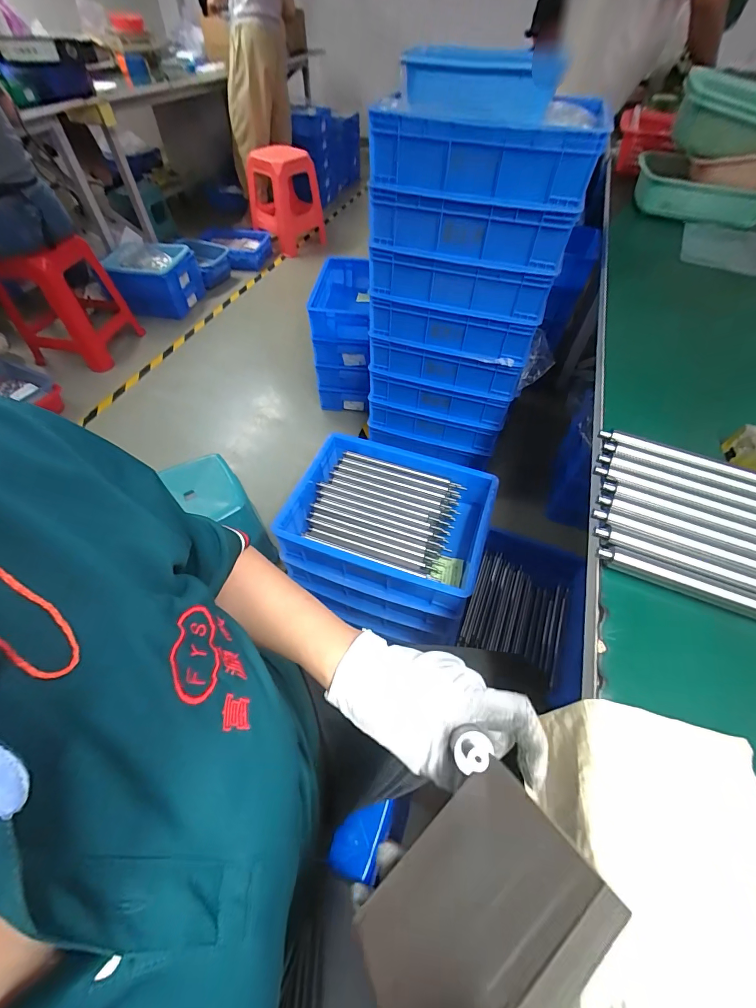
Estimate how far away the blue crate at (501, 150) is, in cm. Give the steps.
Endpoints: (369, 153), (603, 153)
Actual span: about 43.8 cm
Apparent span = 603 - 369 = 234 px
Focal length: about 390 px
Distance from the camera = focal length * actual span / apparent span = 390 * 43.8 / 234 = 73.0 cm
